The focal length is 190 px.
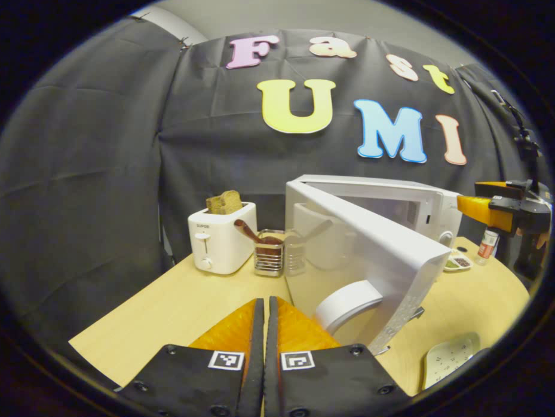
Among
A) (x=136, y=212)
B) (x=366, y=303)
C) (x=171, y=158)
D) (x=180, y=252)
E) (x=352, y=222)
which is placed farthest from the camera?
(x=180, y=252)

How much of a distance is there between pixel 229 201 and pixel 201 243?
0.510 feet

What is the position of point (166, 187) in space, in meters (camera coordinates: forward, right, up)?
(0.808, -0.532, 0.120)

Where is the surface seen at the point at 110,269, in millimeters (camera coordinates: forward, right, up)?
(477, -628, -257)

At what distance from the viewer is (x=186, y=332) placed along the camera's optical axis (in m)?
0.25

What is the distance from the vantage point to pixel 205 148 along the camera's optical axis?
0.76 meters

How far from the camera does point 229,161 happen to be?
77.4 cm

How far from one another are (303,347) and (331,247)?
12.5 centimetres

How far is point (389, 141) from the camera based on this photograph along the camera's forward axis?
27.38 inches

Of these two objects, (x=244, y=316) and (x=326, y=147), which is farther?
(x=326, y=147)

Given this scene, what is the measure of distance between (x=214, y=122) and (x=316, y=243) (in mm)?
773

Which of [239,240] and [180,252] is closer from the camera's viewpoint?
[239,240]

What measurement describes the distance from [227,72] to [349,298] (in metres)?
1.08

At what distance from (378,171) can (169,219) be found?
1.04 metres

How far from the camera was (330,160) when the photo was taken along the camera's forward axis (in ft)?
2.48

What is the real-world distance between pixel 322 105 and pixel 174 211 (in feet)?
2.94

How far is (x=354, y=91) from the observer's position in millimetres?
675

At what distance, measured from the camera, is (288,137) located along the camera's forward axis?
0.74 m

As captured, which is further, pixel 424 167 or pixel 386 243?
pixel 424 167

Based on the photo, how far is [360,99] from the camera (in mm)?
679

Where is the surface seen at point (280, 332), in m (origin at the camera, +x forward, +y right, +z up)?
(0.087, 0.003, -0.080)

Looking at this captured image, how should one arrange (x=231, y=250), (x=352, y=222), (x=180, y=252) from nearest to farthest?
(x=352, y=222), (x=231, y=250), (x=180, y=252)

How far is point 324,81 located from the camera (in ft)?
2.26
